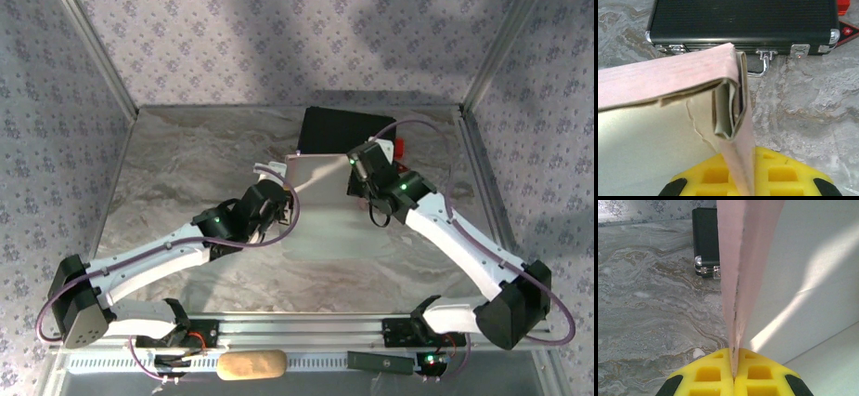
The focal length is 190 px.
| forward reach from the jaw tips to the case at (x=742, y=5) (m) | 0.250 |
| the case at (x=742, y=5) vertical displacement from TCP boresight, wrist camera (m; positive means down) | -0.056 |
